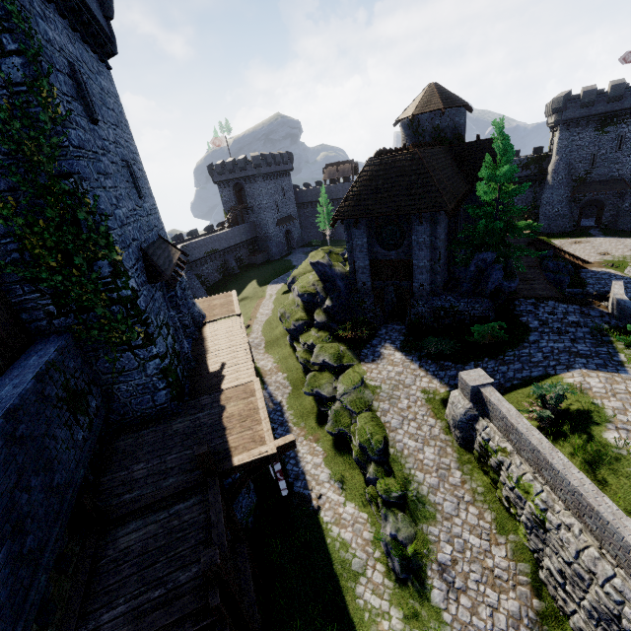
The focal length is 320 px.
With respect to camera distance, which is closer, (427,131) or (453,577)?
(453,577)

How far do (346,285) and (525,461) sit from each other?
14.6 metres

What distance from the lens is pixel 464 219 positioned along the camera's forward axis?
2794 centimetres

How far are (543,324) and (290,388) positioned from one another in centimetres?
1519

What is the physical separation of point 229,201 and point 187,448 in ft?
180

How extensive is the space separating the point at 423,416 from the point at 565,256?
23.9 metres

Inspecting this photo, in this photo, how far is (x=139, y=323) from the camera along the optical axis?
34.7 ft

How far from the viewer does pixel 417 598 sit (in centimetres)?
1038

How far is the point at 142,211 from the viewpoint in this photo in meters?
14.0

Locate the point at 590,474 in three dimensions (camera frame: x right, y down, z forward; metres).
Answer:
(8.37, 4.85, 9.62)

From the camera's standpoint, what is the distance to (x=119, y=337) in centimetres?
1043

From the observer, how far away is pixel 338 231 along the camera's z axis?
64312mm

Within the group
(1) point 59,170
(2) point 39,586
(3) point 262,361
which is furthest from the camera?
(3) point 262,361

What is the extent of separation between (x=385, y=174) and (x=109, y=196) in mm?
14746

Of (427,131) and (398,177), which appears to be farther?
(427,131)

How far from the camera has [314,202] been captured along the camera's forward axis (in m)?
64.6

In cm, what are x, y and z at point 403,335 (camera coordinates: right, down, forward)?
(571, 131, 2041)

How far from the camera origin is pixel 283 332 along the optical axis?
27.9m

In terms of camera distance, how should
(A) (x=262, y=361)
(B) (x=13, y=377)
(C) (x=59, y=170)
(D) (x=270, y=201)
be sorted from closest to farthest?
(B) (x=13, y=377), (C) (x=59, y=170), (A) (x=262, y=361), (D) (x=270, y=201)

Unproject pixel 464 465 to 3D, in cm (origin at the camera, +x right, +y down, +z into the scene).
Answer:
(620, 624, 1309)

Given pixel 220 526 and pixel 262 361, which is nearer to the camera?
pixel 220 526

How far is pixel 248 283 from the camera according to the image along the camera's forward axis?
46.4 m

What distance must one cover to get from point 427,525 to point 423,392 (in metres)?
6.18
